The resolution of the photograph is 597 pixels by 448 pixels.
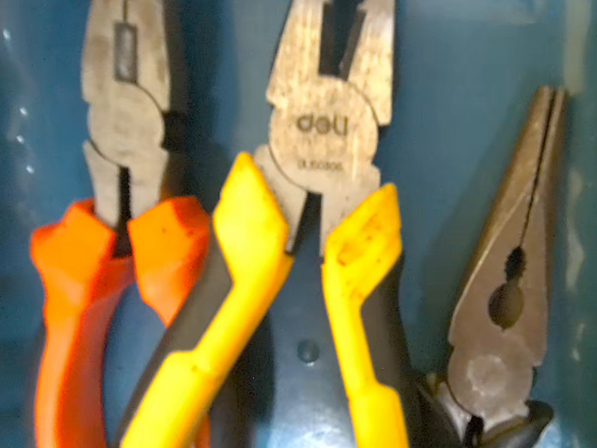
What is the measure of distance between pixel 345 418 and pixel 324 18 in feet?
0.295

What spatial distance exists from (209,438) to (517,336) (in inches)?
2.96

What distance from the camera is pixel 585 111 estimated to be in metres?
0.088

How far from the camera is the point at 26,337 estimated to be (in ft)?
0.423

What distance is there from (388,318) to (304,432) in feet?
0.171

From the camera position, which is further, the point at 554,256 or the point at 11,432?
the point at 11,432

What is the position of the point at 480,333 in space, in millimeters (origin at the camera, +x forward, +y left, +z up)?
(88, -41, -23)

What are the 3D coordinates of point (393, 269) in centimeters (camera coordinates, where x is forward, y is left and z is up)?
(7.9, -1.9, -0.8)

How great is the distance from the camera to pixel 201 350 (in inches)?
3.25

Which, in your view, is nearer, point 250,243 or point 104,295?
point 250,243

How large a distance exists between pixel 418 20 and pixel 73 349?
0.356 feet

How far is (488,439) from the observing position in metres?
0.087

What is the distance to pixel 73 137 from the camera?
0.124 m

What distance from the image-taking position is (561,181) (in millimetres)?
91

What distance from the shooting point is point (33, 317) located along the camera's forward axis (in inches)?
5.12

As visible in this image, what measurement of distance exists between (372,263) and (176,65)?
58mm

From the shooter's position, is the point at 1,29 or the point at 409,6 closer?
the point at 409,6

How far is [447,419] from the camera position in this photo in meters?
0.090

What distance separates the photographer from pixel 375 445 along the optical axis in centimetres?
7.4

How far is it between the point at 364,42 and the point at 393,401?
0.067 m

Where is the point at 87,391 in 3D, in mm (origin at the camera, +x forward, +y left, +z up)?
(118, 51, -40)
